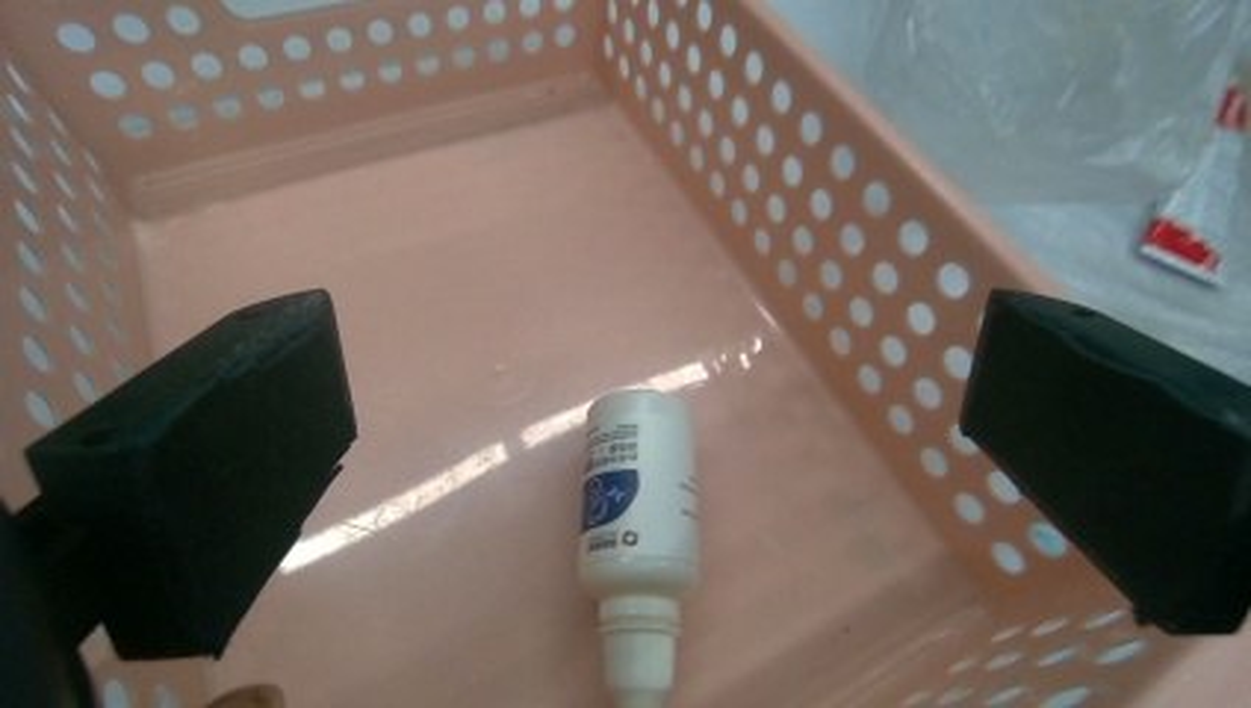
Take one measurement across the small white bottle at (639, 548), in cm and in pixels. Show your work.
Real span ≈ 2.9 cm
Opposite edges: (579, 548), (697, 548)
Apparent span = 697 - 579 = 118 px
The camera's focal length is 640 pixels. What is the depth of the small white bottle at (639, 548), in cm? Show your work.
Distance from the camera = focal length × real span / apparent span = 640 × 2.9 / 118 = 15.7 cm
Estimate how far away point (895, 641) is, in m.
0.175
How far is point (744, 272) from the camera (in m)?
0.235
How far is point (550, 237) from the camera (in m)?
0.241
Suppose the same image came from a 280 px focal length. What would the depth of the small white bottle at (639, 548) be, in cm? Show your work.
Distance from the camera = focal length × real span / apparent span = 280 × 2.9 / 118 = 6.9 cm
